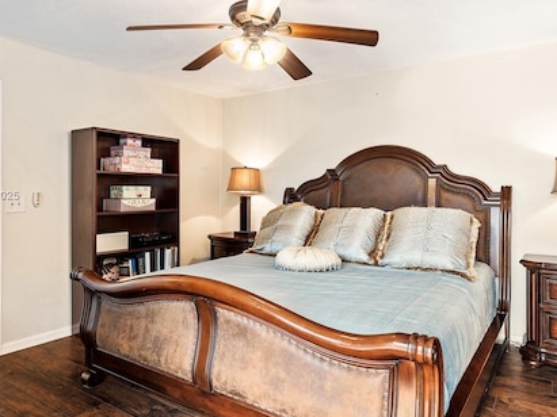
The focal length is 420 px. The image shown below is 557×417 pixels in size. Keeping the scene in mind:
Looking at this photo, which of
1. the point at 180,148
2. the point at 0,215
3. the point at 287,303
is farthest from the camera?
the point at 180,148

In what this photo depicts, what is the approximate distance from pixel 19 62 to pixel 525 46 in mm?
3992

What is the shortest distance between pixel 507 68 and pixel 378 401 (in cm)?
292

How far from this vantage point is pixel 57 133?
356 cm

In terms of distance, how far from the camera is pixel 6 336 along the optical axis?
127 inches

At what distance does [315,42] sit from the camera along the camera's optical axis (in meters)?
3.21

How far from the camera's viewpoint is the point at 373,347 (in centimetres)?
152

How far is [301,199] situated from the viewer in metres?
4.30

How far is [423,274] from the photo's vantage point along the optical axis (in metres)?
2.77

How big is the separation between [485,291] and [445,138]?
4.69 ft

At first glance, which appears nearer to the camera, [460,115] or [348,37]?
[348,37]

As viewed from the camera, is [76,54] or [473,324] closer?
[473,324]

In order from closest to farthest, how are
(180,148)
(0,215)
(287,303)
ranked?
(287,303) < (0,215) < (180,148)

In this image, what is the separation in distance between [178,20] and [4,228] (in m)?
2.07

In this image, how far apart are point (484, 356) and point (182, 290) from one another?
172 cm

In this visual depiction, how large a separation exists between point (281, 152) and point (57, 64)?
7.47ft

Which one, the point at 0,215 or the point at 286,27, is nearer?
the point at 286,27

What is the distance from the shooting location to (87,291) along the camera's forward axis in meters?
2.66

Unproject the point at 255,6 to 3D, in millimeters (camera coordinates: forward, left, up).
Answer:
(1930, 108, 955)

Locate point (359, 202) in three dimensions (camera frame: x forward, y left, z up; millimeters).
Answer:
(3887, -760, 61)

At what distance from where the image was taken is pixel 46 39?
3.19 meters

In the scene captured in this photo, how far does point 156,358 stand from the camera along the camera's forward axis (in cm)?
225

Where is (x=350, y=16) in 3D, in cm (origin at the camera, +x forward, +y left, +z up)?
(270, -47, 126)
